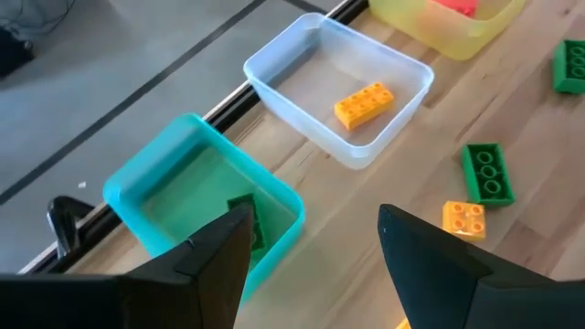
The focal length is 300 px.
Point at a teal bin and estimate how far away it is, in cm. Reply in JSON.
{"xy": [169, 191], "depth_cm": 36.3}
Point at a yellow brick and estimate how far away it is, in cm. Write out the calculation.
Location: (366, 104)
Opposite edges: (339, 119), (389, 91)
Size in pixels = √((389 - 339)² + (119 - 91)²) = 57 px
Real size ≈ 6.9 cm
Depth = focal length × real size / size in pixels = 300 × 6.9 / 57 = 36.3 cm
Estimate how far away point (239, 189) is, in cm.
35.1
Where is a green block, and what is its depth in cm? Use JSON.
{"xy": [490, 191], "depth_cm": 28.4}
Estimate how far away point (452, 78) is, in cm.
37.8
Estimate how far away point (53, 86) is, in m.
1.899
